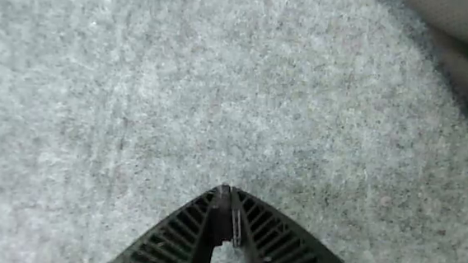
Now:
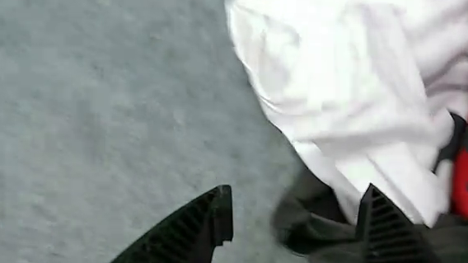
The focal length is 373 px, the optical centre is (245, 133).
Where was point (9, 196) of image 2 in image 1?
out of view
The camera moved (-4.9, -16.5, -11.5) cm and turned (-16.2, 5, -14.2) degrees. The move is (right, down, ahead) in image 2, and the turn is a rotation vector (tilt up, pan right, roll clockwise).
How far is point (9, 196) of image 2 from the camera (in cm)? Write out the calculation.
In image 1: out of view, so can't triangulate
Estimated depth ≈ 24.2 cm
